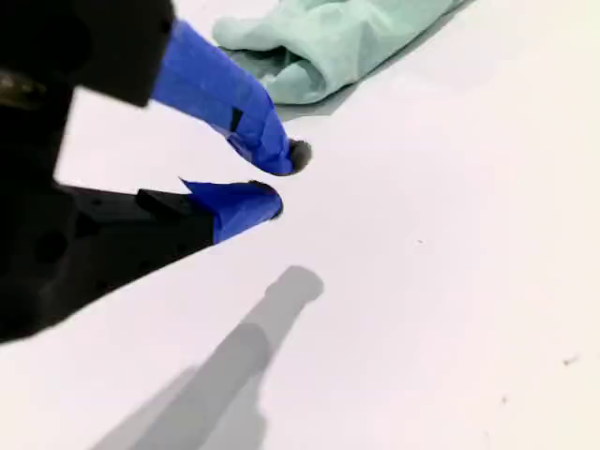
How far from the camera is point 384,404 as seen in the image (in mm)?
111

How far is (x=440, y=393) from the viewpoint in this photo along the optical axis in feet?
0.355

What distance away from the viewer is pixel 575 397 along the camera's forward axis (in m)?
0.096

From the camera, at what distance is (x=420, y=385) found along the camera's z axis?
11.2cm

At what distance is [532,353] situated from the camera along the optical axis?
0.107 m

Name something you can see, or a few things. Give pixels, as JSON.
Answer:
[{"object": "t-shirt", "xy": [347, 37]}]

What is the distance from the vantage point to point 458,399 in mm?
105

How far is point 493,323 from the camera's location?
11.7 centimetres
